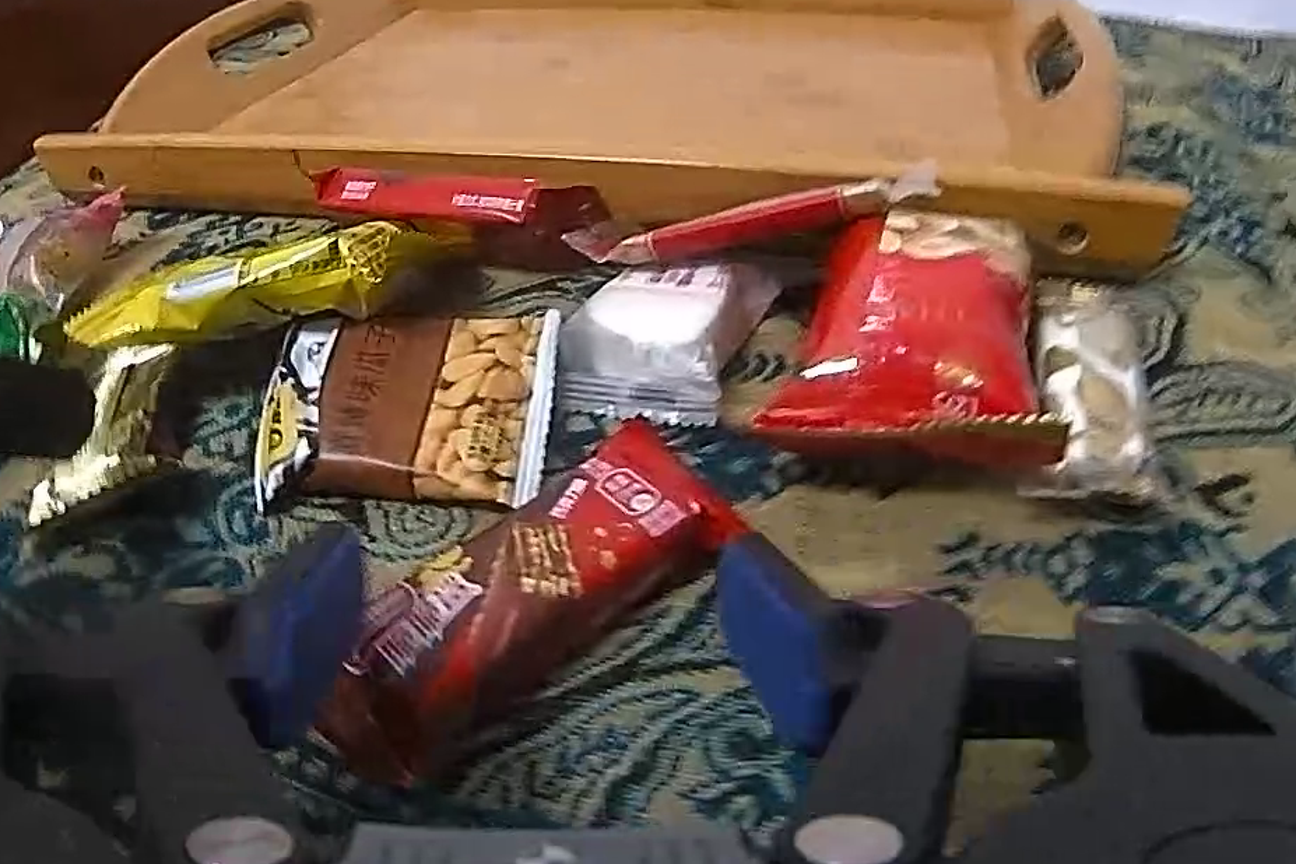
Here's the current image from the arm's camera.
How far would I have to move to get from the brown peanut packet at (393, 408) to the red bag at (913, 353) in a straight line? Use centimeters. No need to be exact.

11 cm

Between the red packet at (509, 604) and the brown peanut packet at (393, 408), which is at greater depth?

the brown peanut packet

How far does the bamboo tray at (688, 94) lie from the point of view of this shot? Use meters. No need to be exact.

0.38 m

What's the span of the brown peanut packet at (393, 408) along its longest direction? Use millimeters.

64 mm

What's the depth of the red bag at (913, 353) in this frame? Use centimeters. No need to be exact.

19 cm

